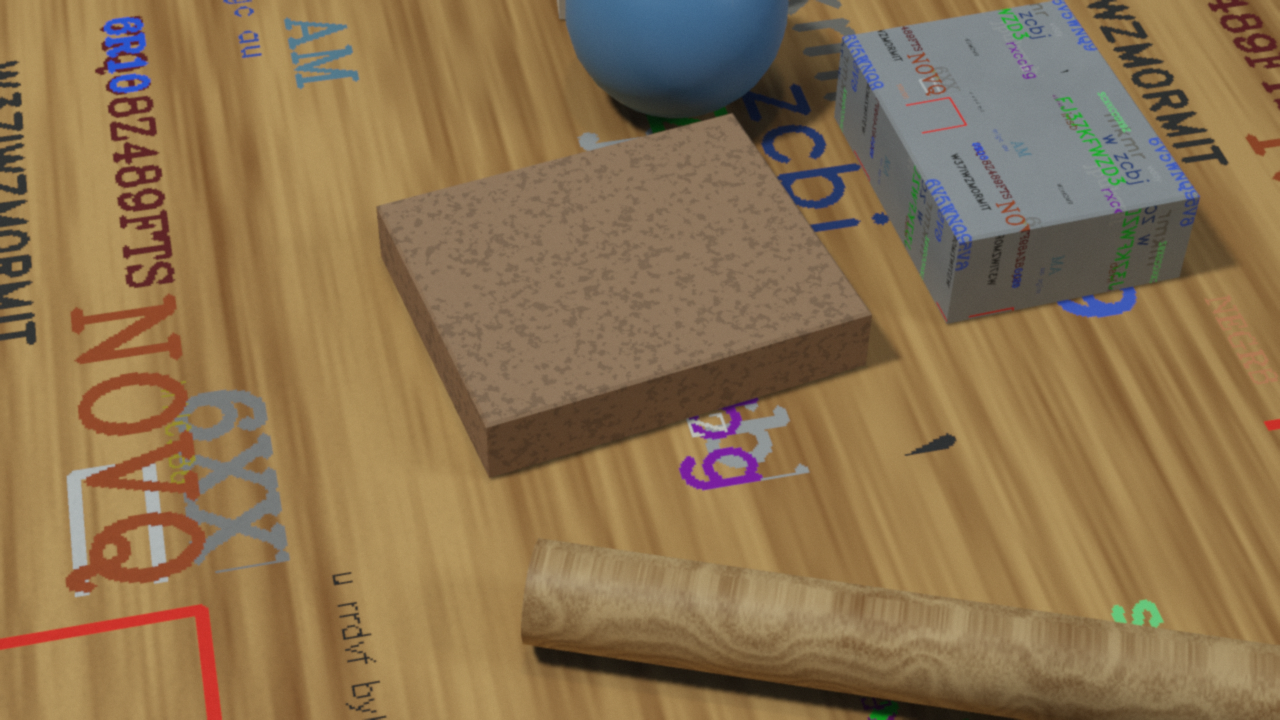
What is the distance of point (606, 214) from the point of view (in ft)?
1.92

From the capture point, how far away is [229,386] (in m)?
0.57

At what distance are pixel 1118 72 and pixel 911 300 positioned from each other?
4.80 inches

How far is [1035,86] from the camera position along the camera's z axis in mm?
609

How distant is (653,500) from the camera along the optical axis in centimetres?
54.3

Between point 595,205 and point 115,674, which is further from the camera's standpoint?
point 595,205

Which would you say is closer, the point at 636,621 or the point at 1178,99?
the point at 636,621

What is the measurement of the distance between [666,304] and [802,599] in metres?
0.10

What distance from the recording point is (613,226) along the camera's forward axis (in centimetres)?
58.3

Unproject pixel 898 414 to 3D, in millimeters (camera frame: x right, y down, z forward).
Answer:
(66, 14, 564)

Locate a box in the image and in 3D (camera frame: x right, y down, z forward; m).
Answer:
(1012,160), at (0.099, -0.053, 0.587)

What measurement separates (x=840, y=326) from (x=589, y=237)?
0.233 ft

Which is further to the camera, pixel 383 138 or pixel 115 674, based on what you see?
pixel 383 138

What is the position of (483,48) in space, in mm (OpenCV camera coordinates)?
(-47, -94, 667)

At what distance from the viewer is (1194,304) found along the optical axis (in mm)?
594

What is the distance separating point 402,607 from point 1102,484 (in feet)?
0.58

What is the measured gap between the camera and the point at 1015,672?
48.2cm

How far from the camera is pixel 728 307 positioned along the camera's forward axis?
56.2 centimetres
